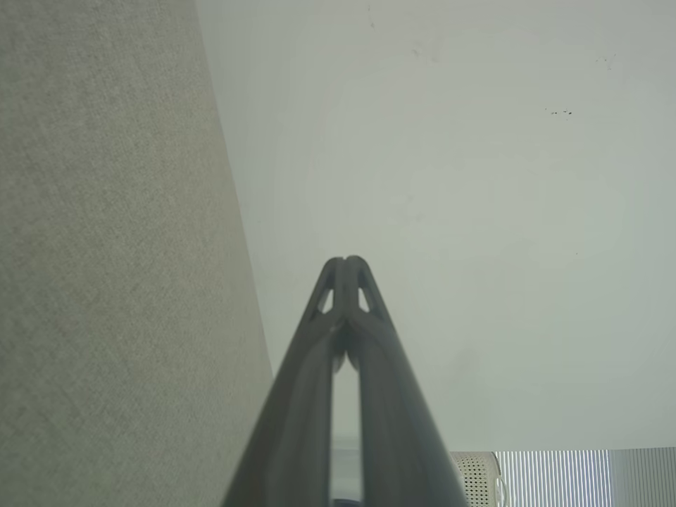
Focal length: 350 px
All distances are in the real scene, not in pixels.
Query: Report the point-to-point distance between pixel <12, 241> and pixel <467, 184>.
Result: 63 centimetres
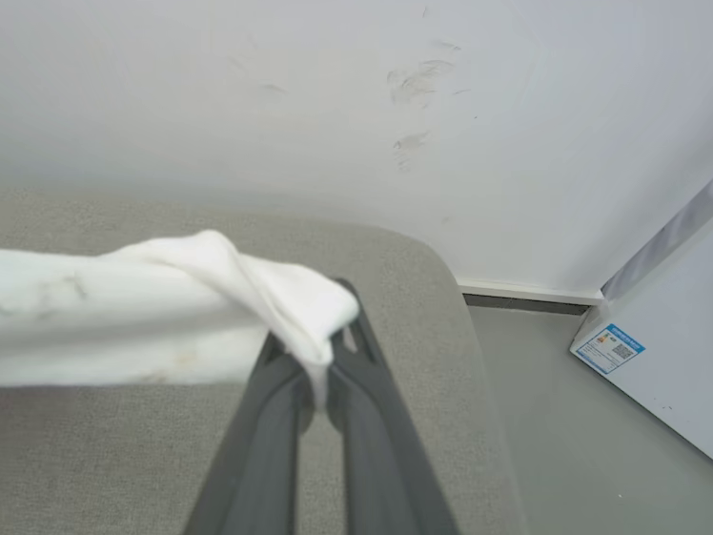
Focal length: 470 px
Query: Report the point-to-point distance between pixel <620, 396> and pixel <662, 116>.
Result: 51 centimetres
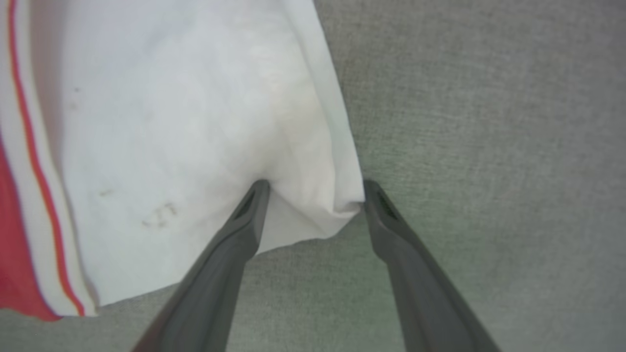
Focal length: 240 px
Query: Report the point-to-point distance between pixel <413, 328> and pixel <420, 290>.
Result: 1 centimetre
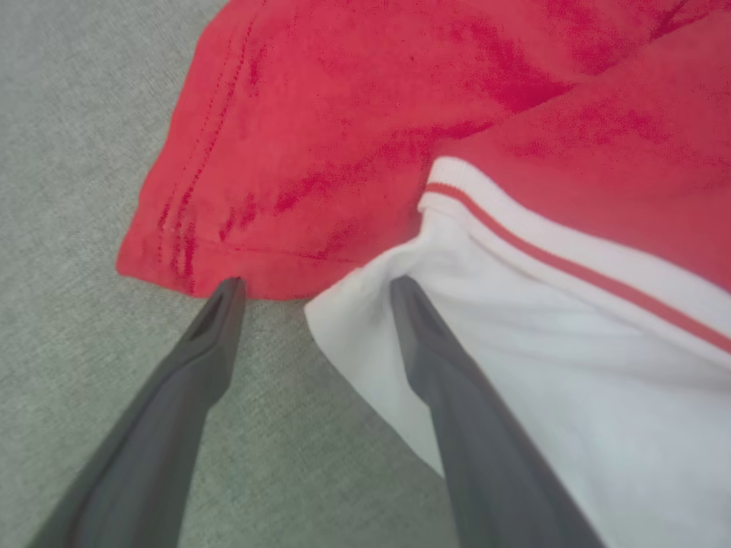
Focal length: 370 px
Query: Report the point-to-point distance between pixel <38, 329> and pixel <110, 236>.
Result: 4 centimetres
